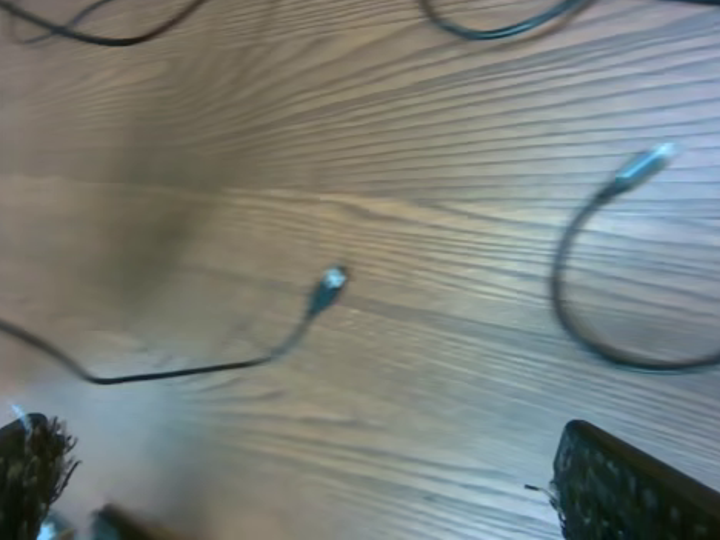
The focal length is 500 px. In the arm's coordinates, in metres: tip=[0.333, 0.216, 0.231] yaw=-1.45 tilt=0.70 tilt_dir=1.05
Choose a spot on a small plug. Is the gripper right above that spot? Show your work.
Small plug: at (653, 160)
Spot straight below the gripper: (547, 311)
Error right in the picture: about 0.052 m
Error up in the picture: about 0.084 m
Picture right, in the arm's axes = (cos(yaw), sin(yaw)) = (cos(-1.45), sin(-1.45)) = (0.121, -0.993)
Picture up, in the arm's axes = (-sin(yaw), cos(yaw)) = (0.993, 0.121)
Move = error right * picture right + error up * picture up = 0.052 * (0.121, -0.993) + 0.084 * (0.993, 0.121) = (0.090, -0.041) m
Target = tip + move = (0.333, 0.216) + (0.090, -0.041) = (0.423, 0.175) m
Length of the move = sqrt(0.090^2 + (-0.041)^2) = 0.099 m
Lined up (within 0.02 m)? 0.099 >= 0.02, so no
